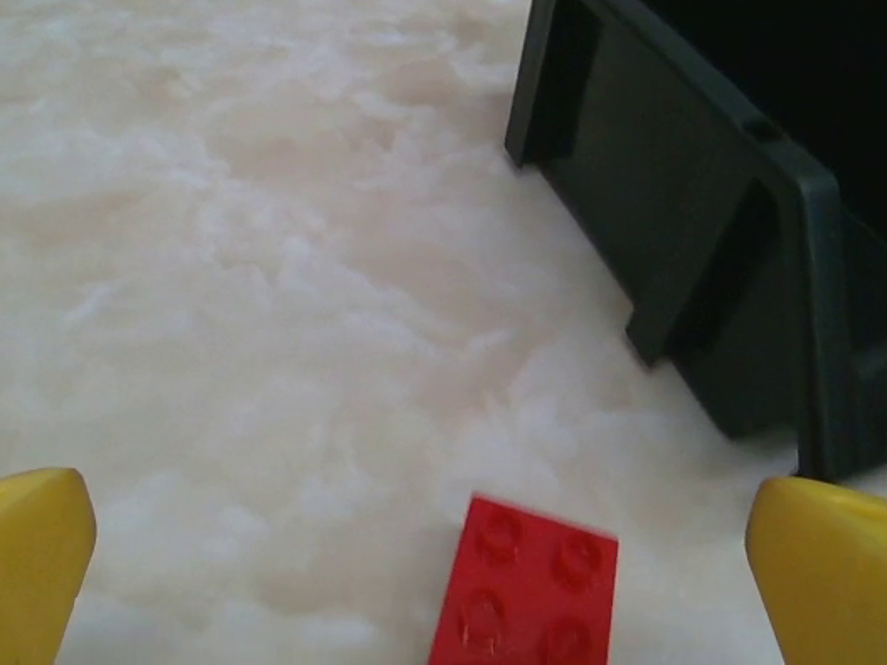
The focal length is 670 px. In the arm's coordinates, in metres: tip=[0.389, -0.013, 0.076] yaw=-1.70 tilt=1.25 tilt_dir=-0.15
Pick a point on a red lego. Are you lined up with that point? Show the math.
Red lego: pixel (534, 596)
Spot straight below the gripper: (395, 644)
Offset right in the image ≈ 0.026 m
Offset up in the image ≈ 0.003 m
Image right, in the arm's axes = (cos(yaw), sin(yaw)) = (cos(-1.70), sin(-1.70)) = (-0.129, -0.992)
Image up, in the arm's axes = (-sin(yaw), cos(yaw)) = (0.992, -0.129)
Move = offset right * image right + offset up * image up = 0.026 * (-0.129, -0.992) + 0.003 * (0.992, -0.129) = (0.000, -0.026) m
Goal = tip + move = (0.389, -0.013) + (0.000, -0.026) = (0.389, -0.039) m
Length of the move = sqrt(0.000^2 + (-0.026)^2) = 0.026 m
Lined up (within 0.02 m)? 0.026 >= 0.02, so no
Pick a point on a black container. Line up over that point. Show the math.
Black container: pixel (694, 194)
Spot straight below the gripper: (395, 644)
Offset right in the image ≈ 0.066 m
Offset up in the image ≈ 0.082 m
Image right, in the arm's axes = (cos(yaw), sin(yaw)) = (cos(-1.70), sin(-1.70)) = (-0.129, -0.992)
Image up, in the arm's axes = (-sin(yaw), cos(yaw)) = (0.992, -0.129)
Move = offset right * image right + offset up * image up = 0.066 * (-0.129, -0.992) + 0.082 * (0.992, -0.129) = (0.073, -0.076) m
Goal = tip + move = (0.389, -0.013) + (0.073, -0.076) = (0.462, -0.089) m
Length of the move = sqrt(0.073^2 + (-0.076)^2) = 0.105 m
Lined up already (within 0.02 m)? 0.105 >= 0.02, so no
